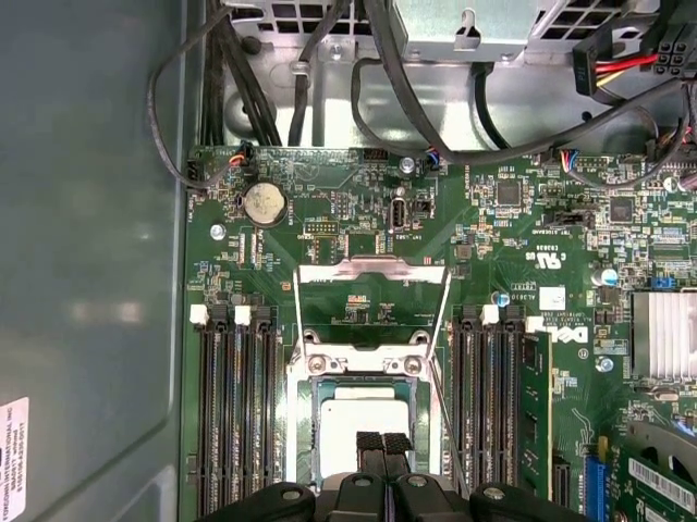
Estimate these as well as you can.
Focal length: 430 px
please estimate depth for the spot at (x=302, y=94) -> Approx. 9.2 in
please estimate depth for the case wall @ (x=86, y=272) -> Approx. 5.5 in
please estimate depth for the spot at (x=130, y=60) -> Approx. 6.5 in
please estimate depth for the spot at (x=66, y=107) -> Approx. 5.1 in
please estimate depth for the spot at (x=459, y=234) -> Approx. 8.6 in
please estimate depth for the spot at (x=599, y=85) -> Approx. 7.5 in
